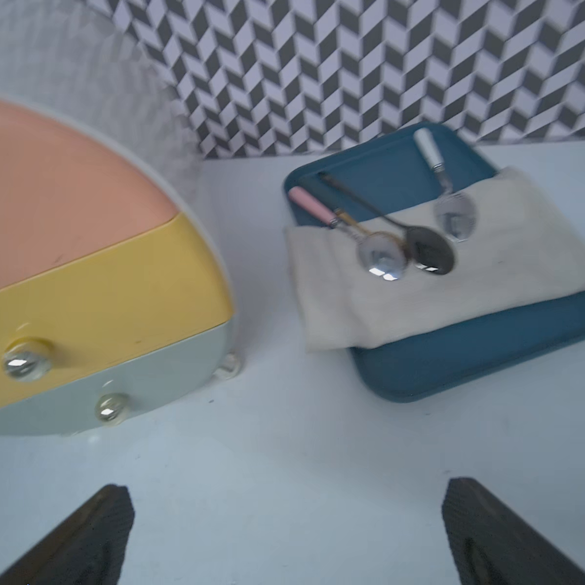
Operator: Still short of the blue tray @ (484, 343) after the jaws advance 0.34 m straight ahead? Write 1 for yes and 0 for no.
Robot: 0
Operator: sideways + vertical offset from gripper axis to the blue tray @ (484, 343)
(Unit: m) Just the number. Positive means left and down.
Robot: -0.174, 0.058
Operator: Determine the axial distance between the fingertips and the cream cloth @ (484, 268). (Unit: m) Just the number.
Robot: 0.212
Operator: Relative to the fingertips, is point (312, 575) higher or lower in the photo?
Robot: lower
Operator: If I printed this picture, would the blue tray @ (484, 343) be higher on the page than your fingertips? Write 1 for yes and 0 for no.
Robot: 1
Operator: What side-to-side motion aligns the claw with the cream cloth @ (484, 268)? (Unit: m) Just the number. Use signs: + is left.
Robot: -0.190
